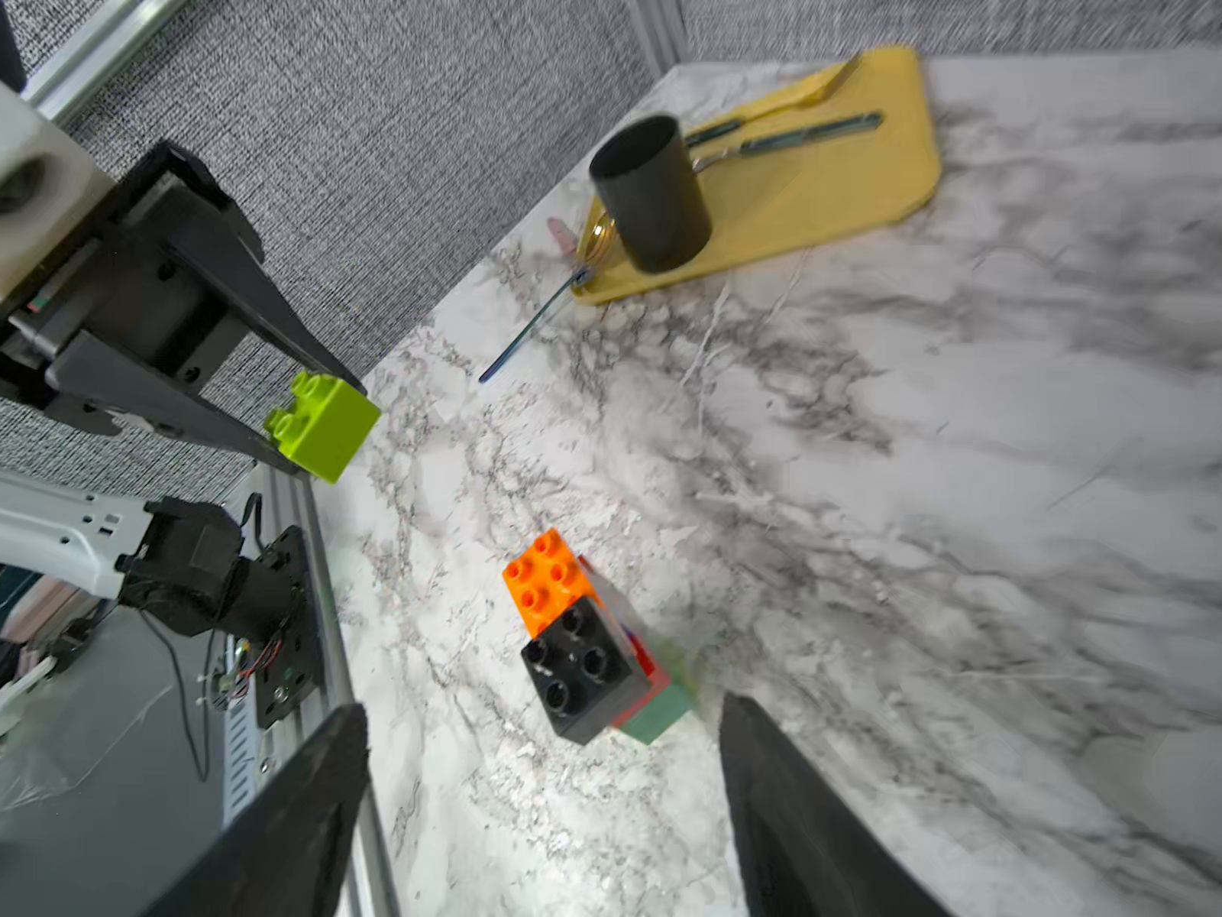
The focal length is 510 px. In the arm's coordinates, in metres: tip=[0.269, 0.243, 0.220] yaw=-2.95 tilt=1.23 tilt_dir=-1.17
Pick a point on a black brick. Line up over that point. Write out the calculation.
Black brick: pixel (583, 666)
Going straight down, the gripper lands at: (774, 847)
Gap right in the picture ≈ -0.023 m
Gap up in the picture ≈ 0.035 m
Picture right, in the arm's axes = (cos(yaw), sin(yaw)) = (cos(-2.95), sin(-2.95)) = (-0.982, -0.190)
Picture up, in the arm's axes = (-sin(yaw), cos(yaw)) = (0.190, -0.982)
Move = gap right * picture right + gap up * picture up = -0.023 * (-0.982, -0.190) + 0.035 * (0.190, -0.982) = (0.029, -0.030) m
New position = tip + move = (0.269, 0.243) + (0.029, -0.030) = (0.298, 0.213) m
Distance to move = sqrt(0.029^2 + (-0.030)^2) = 0.042 m
Lined up before moving (within 0.02 m)? 0.042 >= 0.02, so no
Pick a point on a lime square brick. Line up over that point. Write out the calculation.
Lime square brick: pixel (324, 424)
Going straight down, the gripper lands at: (774, 847)
Gap right in the picture ≈ -0.079 m
Gap up in the picture ≈ 0.097 m
Picture right, in the arm's axes = (cos(yaw), sin(yaw)) = (cos(-2.95), sin(-2.95)) = (-0.982, -0.190)
Picture up, in the arm's axes = (-sin(yaw), cos(yaw)) = (0.190, -0.982)
Move = gap right * picture right + gap up * picture up = -0.079 * (-0.982, -0.190) + 0.097 * (0.190, -0.982) = (0.096, -0.080) m
New position = tip + move = (0.269, 0.243) + (0.096, -0.080) = (0.365, 0.163) m
Distance to move = sqrt(0.096^2 + (-0.080)^2) = 0.125 m
Lined up before moving (within 0.02 m)? 0.125 >= 0.02, so no
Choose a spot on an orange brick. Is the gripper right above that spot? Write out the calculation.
Orange brick: pixel (545, 583)
Going straight down, the gripper lands at: (774, 847)
Gap right in the picture ≈ -0.048 m
Gap up in the picture ≈ 0.079 m
Picture right, in the arm's axes = (cos(yaw), sin(yaw)) = (cos(-2.95), sin(-2.95)) = (-0.982, -0.190)
Picture up, in the arm's axes = (-sin(yaw), cos(yaw)) = (0.190, -0.982)
Move = gap right * picture right + gap up * picture up = -0.048 * (-0.982, -0.190) + 0.079 * (0.190, -0.982) = (0.062, -0.068) m
New position = tip + move = (0.269, 0.243) + (0.062, -0.068) = (0.331, 0.175) m
Distance to move = sqrt(0.062^2 + (-0.068)^2) = 0.092 m
Lined up (within 0.02 m)? 0.092 >= 0.02, so no
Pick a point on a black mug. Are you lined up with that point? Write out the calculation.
Black mug: pixel (650, 195)
Going straight down, the gripper lands at: (774, 847)
Gap right in the picture ≈ 0.029 m (as if seen from straight overhead; perspective puts the point's pixel left of the landing spot)
Gap up in the picture ≈ 0.405 m
Picture right, in the arm's axes = (cos(yaw), sin(yaw)) = (cos(-2.95), sin(-2.95)) = (-0.982, -0.190)
Picture up, in the arm's axes = (-sin(yaw), cos(yaw)) = (0.190, -0.982)
Move = gap right * picture right + gap up * picture up = 0.029 * (-0.982, -0.190) + 0.405 * (0.190, -0.982) = (0.048, -0.403) m
New position = tip + move = (0.269, 0.243) + (0.048, -0.403) = (0.317, -0.160) m
Distance to move = sqrt(0.048^2 + (-0.403)^2) = 0.406 m
Lined up (within 0.02 m)? 0.406 >= 0.02, so no
